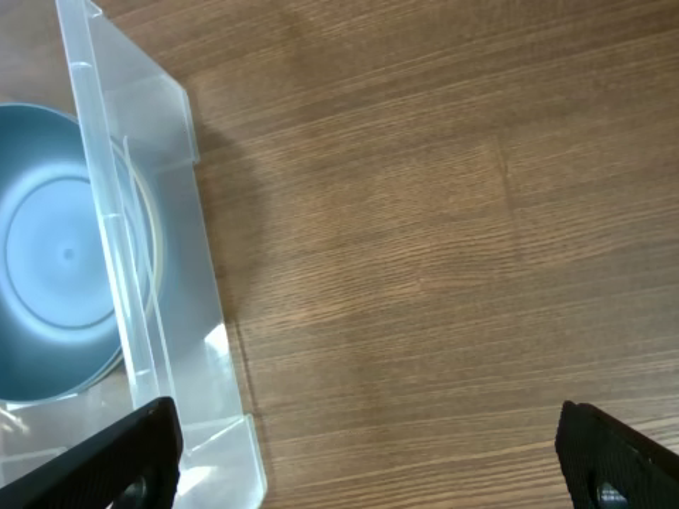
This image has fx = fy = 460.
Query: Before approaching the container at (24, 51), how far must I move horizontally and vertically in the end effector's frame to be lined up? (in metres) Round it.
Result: left 0.24 m, then up 0.07 m
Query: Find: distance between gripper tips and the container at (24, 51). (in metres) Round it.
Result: 0.36 m
